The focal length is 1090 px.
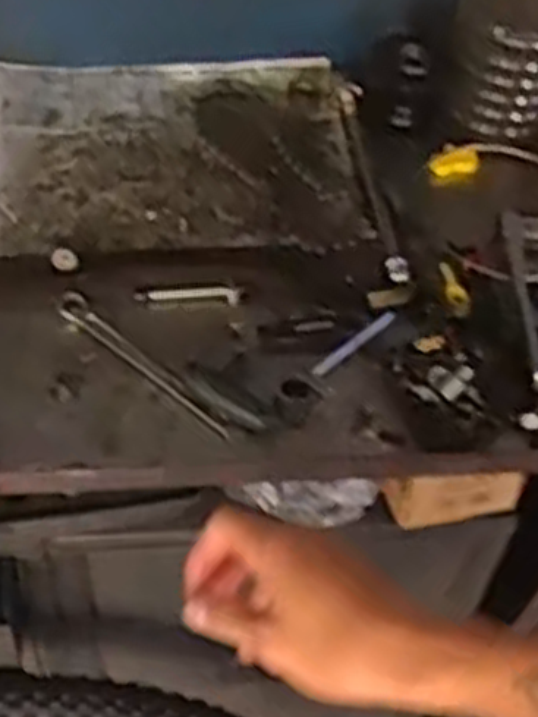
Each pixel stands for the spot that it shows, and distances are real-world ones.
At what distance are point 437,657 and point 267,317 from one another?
1.169 feet

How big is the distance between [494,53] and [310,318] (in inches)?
10.02

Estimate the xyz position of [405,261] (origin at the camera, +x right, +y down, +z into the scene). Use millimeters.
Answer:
(102, -72, 831)

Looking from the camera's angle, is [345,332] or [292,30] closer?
[345,332]

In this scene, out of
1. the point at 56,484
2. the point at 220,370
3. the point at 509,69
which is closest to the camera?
the point at 56,484

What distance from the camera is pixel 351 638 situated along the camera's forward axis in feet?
1.684

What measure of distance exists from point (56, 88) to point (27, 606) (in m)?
0.450

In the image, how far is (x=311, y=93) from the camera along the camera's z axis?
37.85 inches

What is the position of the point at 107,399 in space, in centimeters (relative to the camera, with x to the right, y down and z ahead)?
(-11.3, 2.9, 75.3)

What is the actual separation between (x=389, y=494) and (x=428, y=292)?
0.156 m

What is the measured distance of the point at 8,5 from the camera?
2.893ft

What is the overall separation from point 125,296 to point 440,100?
0.304 meters

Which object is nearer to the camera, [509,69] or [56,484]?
[56,484]

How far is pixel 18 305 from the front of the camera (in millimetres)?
801

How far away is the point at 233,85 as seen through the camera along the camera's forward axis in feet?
3.123

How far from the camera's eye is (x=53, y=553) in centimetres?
83.4

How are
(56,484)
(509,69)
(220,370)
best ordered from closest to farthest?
(56,484) < (220,370) < (509,69)

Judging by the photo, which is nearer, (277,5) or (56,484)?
(56,484)

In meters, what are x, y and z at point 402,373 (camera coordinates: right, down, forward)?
(0.093, 0.011, 0.771)

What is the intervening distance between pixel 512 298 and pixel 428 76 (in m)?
0.198

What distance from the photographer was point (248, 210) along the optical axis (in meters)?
0.871

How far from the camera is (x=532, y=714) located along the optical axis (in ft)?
1.558

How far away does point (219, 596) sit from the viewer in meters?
0.587
